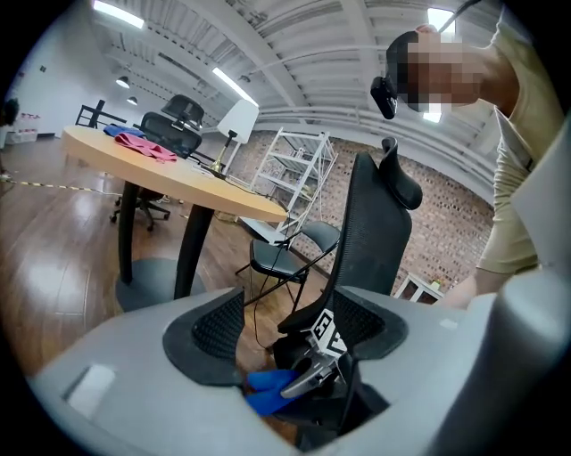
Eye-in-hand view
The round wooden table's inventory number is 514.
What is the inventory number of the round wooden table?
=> 514
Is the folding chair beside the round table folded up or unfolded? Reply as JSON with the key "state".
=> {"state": "unfolded"}
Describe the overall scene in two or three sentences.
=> This is a fisheye view of an indoor room with a wooden floor, a brick wall and a white ceiling with strip lights. A round wooden table with cloths and a lamp on it stands on the left, with chairs around it and a white ladder-like frame behind. A person with a blurred face, wearing a device on their head, leans in from the right.
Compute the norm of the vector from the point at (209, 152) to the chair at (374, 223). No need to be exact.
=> 546 centimetres
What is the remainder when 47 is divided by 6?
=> 5
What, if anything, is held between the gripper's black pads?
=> Nothing; there is a gap between them
